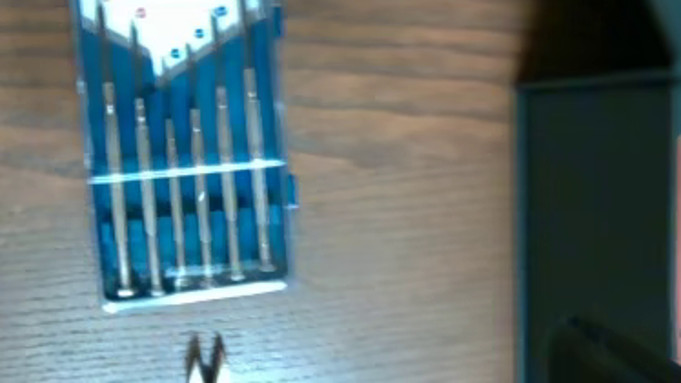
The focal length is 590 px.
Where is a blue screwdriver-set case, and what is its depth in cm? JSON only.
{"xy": [175, 4], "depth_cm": 21.5}
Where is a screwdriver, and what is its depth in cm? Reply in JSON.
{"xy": [102, 30], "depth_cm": 20.9}
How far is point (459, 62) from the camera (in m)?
0.242
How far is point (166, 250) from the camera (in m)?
0.212
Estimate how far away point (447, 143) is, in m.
0.242
